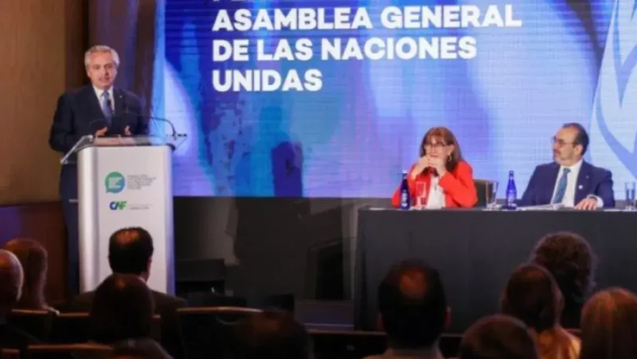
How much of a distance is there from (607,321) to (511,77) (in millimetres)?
9372

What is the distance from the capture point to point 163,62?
15016 mm

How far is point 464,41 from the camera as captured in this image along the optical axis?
14180 mm

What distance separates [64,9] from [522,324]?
434 inches

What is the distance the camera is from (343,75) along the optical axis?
14.5 metres

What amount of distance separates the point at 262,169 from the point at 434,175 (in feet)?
10.3

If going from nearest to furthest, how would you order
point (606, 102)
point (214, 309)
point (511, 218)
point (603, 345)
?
point (603, 345), point (214, 309), point (511, 218), point (606, 102)

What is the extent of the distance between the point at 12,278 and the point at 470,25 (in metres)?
7.69

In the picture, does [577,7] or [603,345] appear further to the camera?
[577,7]

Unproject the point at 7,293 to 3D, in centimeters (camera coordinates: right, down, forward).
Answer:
(-103, 38, 680)

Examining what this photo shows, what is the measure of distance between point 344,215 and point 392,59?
1182mm

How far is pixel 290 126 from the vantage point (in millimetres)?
14695

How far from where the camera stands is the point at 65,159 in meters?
11.7

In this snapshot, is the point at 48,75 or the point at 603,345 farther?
the point at 48,75

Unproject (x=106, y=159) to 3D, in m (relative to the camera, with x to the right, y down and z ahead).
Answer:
(-1.15, -0.11, 11.21)

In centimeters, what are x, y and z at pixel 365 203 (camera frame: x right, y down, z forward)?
(33, 17, 1455)

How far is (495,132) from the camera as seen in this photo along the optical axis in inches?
563

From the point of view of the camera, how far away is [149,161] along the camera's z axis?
11336 mm

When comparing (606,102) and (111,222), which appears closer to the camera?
(111,222)

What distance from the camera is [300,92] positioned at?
48.0ft

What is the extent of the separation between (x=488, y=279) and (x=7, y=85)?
4.73 metres

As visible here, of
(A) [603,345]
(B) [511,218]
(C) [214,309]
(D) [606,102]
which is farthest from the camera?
(D) [606,102]

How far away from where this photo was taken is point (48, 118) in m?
15.1
